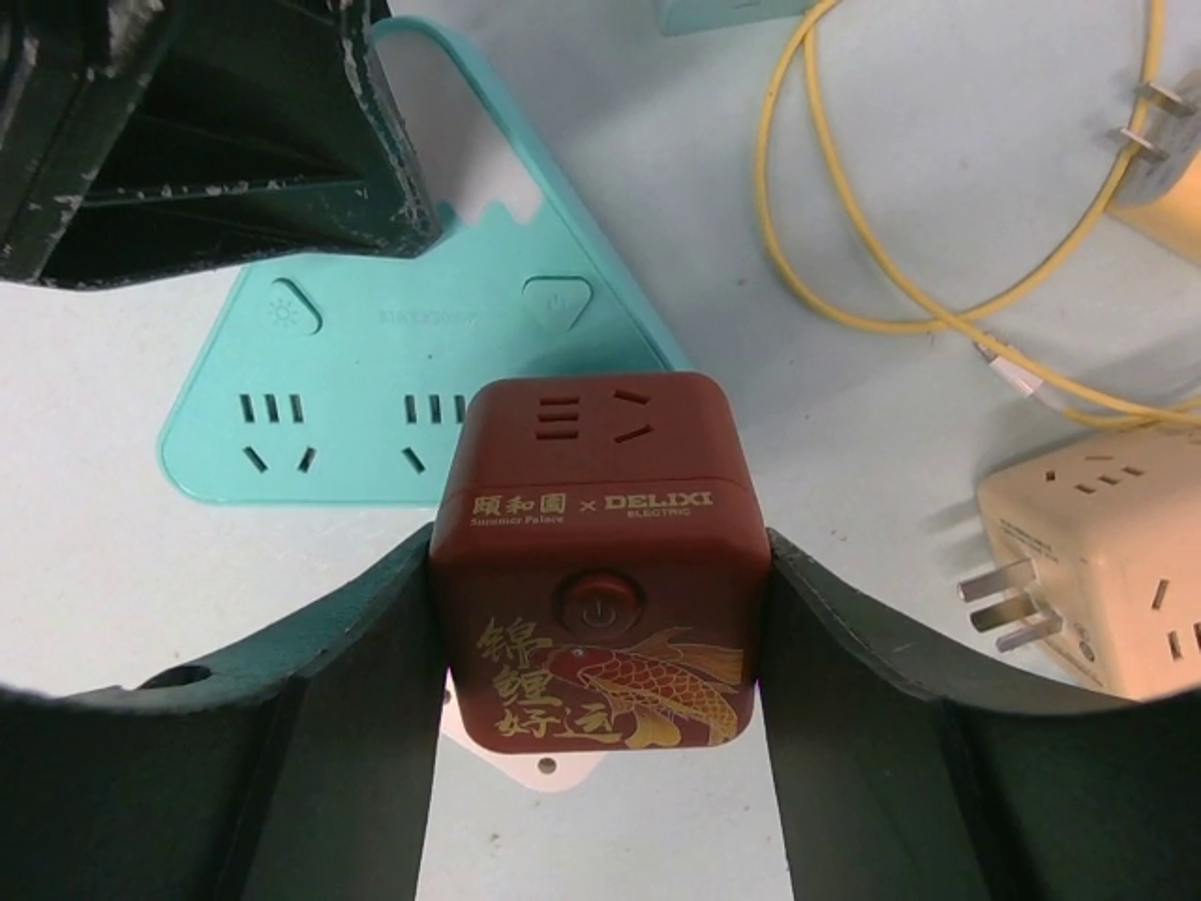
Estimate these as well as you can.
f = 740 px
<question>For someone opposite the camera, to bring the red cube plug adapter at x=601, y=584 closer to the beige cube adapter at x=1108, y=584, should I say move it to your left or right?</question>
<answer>left</answer>
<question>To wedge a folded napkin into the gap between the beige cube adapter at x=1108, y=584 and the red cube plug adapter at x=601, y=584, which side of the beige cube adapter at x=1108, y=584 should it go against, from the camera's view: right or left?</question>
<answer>left</answer>
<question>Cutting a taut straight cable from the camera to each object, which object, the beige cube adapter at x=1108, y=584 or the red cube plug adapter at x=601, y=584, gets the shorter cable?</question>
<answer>the red cube plug adapter</answer>
